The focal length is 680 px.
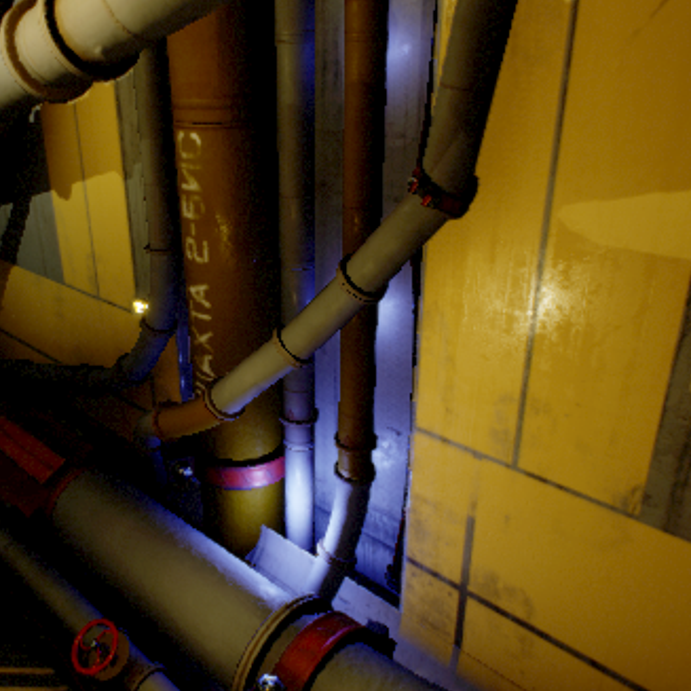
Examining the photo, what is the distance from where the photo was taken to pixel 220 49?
4231 mm

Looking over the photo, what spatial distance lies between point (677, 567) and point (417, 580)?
175cm

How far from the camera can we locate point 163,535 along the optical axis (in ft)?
16.9

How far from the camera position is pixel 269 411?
552 cm

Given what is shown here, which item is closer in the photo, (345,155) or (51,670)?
(345,155)

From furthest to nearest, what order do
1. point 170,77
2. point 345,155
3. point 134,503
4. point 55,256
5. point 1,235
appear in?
point 1,235 > point 55,256 > point 134,503 > point 170,77 > point 345,155

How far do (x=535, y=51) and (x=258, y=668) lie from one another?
3842 mm

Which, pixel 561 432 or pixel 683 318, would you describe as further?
pixel 561 432

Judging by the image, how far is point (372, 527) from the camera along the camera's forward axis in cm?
573

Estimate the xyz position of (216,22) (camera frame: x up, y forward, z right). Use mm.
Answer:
(2079, 4161, -836)

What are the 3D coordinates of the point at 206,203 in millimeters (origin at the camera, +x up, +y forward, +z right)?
(1013, 4664, -1006)

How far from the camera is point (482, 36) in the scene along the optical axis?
298 centimetres

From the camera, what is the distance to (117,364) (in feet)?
19.8

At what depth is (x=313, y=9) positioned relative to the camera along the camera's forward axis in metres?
4.12

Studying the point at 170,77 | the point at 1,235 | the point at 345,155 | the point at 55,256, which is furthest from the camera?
the point at 1,235

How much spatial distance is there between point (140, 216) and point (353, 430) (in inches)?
102

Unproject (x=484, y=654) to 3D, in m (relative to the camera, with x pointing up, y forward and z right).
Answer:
(-2.02, 4.77, 0.88)

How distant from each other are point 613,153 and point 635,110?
195 mm

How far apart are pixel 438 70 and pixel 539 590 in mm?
3049

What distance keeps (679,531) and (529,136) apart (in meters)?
2.08

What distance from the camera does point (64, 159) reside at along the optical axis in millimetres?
6068

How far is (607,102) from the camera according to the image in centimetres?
318
